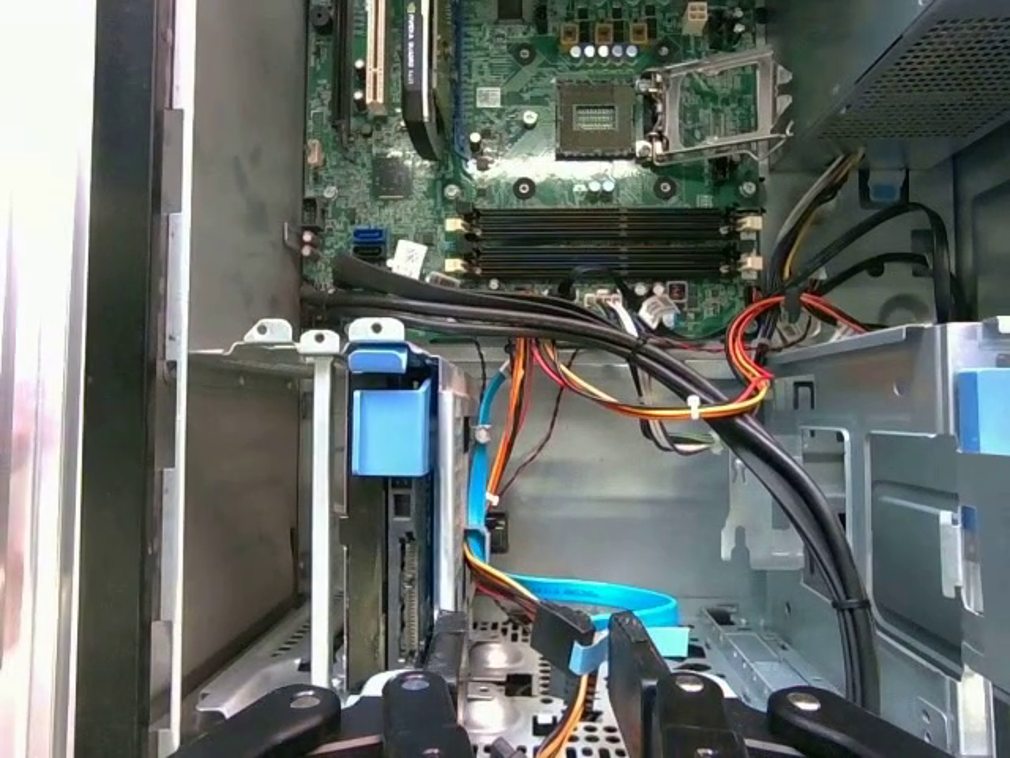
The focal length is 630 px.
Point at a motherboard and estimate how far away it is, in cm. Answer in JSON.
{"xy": [527, 146], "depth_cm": 33.4}
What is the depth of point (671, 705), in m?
0.102
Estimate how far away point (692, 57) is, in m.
0.333
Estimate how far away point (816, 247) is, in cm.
33.2
